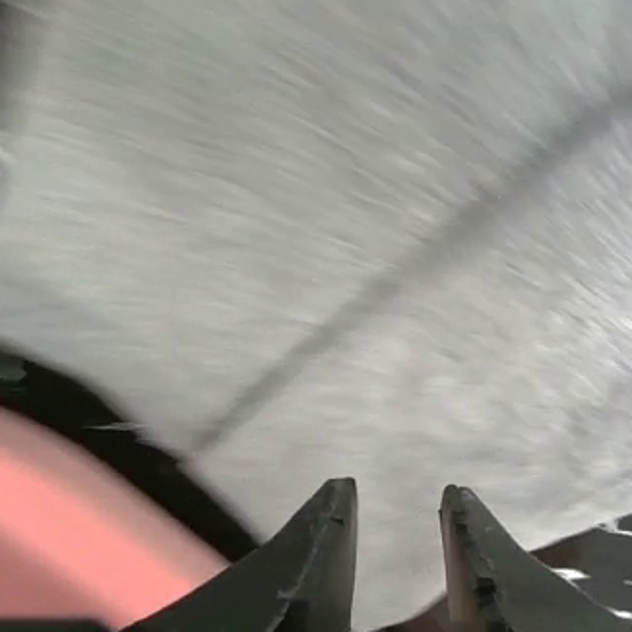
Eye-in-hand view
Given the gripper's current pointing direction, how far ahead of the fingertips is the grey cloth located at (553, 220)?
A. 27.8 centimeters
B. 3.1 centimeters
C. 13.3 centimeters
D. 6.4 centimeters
D.
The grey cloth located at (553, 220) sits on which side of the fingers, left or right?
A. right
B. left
A.
